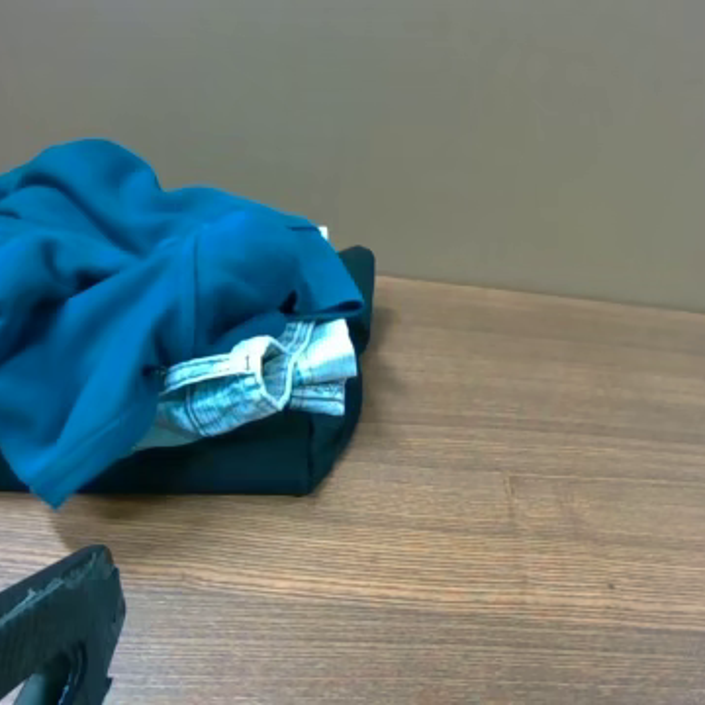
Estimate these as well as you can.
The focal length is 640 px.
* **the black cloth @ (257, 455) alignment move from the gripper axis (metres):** left 0.092 and down 0.123
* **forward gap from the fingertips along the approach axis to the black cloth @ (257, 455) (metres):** 0.206
